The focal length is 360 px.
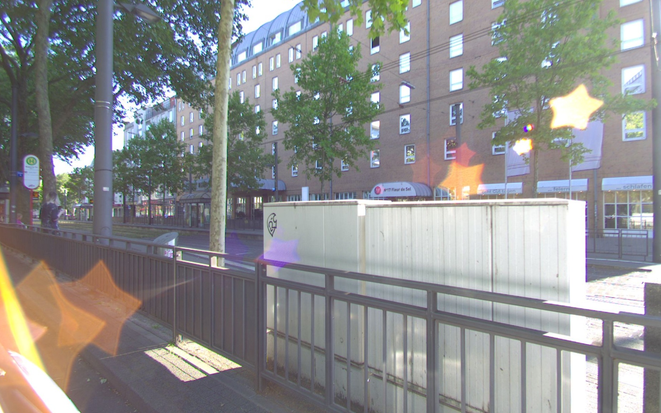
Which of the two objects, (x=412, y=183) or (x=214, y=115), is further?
(x=412, y=183)

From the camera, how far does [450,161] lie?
97.5ft

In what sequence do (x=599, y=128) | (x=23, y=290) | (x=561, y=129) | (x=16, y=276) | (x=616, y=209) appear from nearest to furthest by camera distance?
1. (x=23, y=290)
2. (x=16, y=276)
3. (x=561, y=129)
4. (x=599, y=128)
5. (x=616, y=209)

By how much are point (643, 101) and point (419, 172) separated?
20.6m

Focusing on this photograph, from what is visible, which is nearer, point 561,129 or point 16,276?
point 16,276

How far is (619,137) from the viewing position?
22.5 m

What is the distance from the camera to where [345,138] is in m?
19.4

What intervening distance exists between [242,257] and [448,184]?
21440mm

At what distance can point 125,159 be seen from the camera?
45.0m

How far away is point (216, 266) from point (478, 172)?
24.0m

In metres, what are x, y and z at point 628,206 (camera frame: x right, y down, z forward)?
(18.28, -0.02, 22.14)

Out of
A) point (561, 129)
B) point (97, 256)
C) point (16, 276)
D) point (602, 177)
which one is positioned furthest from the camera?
point (602, 177)

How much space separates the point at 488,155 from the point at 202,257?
23790 millimetres

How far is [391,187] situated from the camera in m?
30.3

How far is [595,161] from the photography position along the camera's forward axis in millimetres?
19163

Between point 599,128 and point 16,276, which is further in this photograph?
point 599,128

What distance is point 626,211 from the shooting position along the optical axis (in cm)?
2539

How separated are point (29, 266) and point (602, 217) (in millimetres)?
28503

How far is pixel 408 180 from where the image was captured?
3238 centimetres

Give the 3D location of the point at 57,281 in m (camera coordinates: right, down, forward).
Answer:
(-5.46, 1.45, 7.08)

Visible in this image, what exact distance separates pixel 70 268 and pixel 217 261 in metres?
3.91

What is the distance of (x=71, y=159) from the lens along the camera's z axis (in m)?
40.2

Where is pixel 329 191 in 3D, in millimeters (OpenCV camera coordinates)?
(-123, -1643, 38922)
